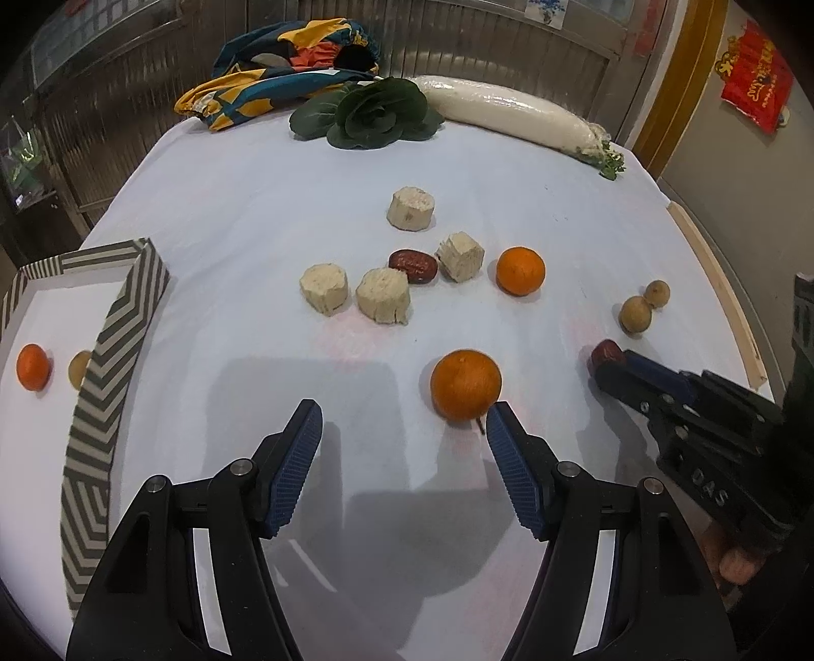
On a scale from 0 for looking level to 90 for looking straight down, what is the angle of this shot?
~57°
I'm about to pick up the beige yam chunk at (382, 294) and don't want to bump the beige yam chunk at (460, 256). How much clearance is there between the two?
~3.0 cm
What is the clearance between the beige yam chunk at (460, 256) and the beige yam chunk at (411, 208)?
~3.4 cm
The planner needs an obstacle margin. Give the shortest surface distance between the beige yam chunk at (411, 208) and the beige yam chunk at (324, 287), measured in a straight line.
~6.4 cm
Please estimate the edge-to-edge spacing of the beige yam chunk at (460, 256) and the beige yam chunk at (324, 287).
~5.8 cm
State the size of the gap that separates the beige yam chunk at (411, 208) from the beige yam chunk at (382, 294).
~5.6 cm
